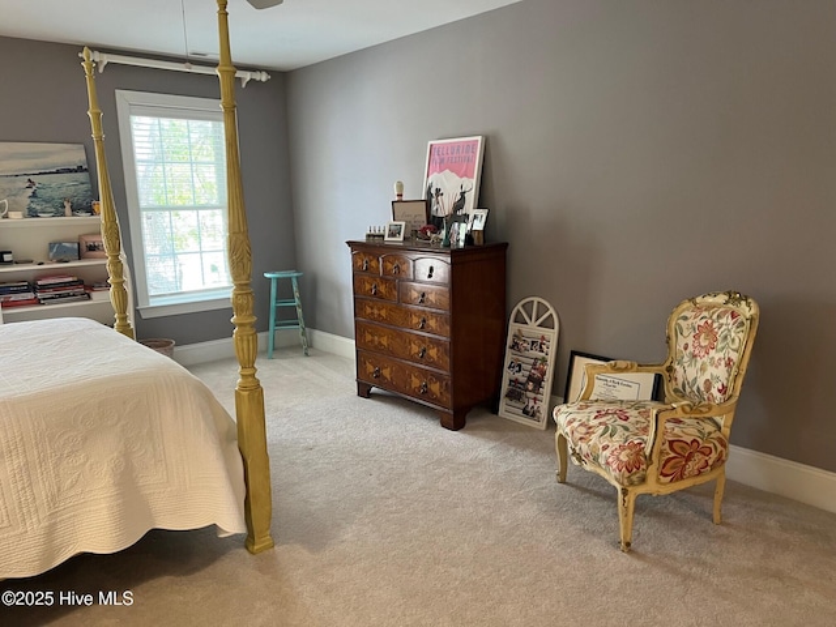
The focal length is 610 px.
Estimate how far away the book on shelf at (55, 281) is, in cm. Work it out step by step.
Opposite edges: (35, 281), (78, 279)
Physical size ≈ 28.9 cm
Size in the image = √((78 − 35)² + (281 − 279)²) = 43 px
Depth = focal length × physical size / size in the image = 610 × 28.9 / 43 = 410.0 cm
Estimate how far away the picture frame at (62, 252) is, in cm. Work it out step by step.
Opposite edges: (48, 251), (80, 251)
Physical size ≈ 21.5 cm
Size in the image = 80 − 48 = 32 px
Depth = focal length × physical size / size in the image = 610 × 21.5 / 32 = 409.8 cm
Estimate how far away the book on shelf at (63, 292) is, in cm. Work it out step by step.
Opposite edges: (37, 297), (88, 292)
Physical size ≈ 34.7 cm
Size in the image = √((88 − 37)² + (297 − 292)²) = 51 px
Depth = focal length × physical size / size in the image = 610 × 34.7 / 51 = 415.0 cm
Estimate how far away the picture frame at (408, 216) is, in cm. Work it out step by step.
Opposite edges: (391, 216), (428, 216)
Physical size ≈ 23.9 cm
Size in the image = 428 − 391 = 37 px
Depth = focal length × physical size / size in the image = 610 × 23.9 / 37 = 394.0 cm
